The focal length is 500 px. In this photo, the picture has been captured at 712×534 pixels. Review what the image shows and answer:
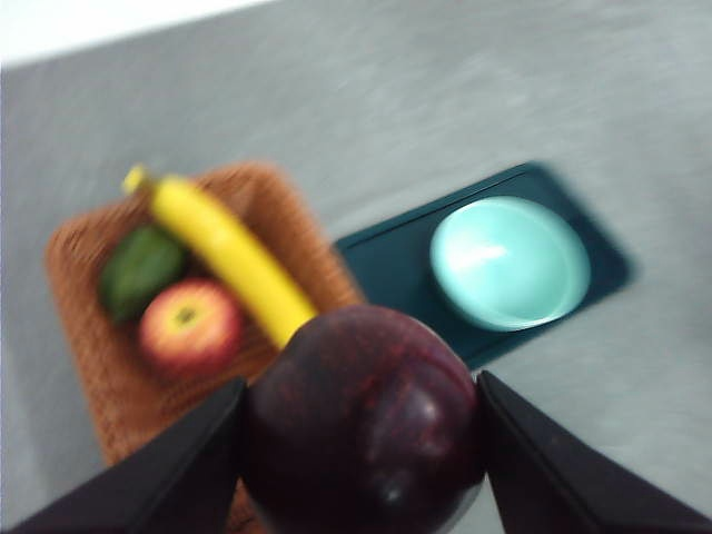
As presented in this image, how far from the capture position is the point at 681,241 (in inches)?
20.76

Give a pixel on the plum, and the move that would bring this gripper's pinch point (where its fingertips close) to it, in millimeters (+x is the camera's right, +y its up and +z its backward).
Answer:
(363, 428), offset (-1, -2, 25)

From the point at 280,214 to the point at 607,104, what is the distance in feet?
1.446

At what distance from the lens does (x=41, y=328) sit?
1.375 feet

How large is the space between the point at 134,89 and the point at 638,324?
1.876ft

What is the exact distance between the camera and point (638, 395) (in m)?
0.440

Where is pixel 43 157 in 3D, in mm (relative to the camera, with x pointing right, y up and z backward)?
(-316, 109, -501)

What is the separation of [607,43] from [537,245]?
1.271 feet

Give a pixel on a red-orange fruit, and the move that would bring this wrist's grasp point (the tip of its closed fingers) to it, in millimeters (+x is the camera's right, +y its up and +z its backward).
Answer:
(189,325), offset (-122, -10, -227)

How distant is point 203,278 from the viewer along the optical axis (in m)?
0.414

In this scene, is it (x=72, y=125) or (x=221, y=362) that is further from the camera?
(x=72, y=125)

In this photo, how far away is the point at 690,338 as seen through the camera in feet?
1.553

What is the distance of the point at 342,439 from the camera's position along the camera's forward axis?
9.8 cm

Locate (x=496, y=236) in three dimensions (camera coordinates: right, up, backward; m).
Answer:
(0.125, 0.030, -0.479)

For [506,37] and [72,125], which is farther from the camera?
[506,37]

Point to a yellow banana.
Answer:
[228,257]

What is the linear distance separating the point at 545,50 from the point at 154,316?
57.9 centimetres

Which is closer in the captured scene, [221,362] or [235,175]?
[221,362]

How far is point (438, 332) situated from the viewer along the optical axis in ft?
1.486

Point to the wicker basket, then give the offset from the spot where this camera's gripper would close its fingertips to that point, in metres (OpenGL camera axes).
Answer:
[107,388], offset (-0.176, -0.053, -0.223)

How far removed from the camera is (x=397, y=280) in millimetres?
471
